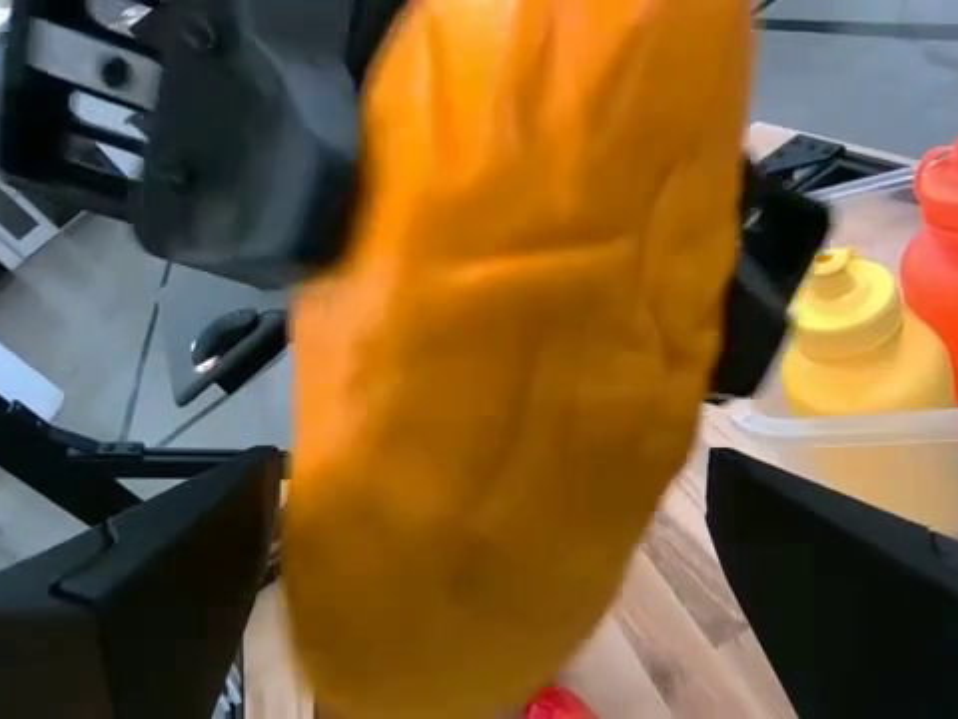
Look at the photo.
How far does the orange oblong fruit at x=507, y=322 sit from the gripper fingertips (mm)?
42 mm

